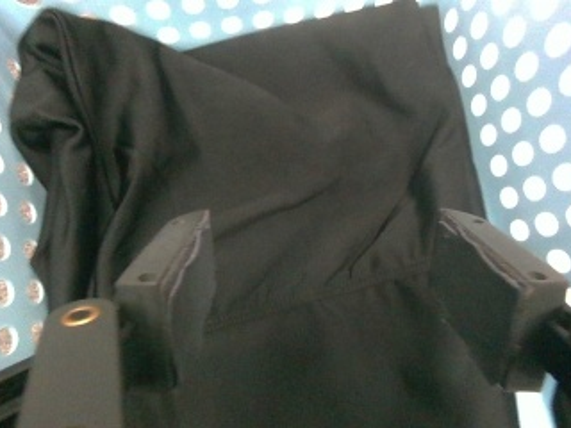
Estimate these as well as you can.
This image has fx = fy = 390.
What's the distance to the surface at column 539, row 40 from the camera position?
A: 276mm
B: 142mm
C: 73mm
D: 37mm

B

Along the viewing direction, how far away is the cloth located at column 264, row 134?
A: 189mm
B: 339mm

A

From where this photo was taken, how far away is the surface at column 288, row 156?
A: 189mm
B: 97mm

A

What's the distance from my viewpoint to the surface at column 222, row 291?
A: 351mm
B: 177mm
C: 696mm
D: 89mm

B

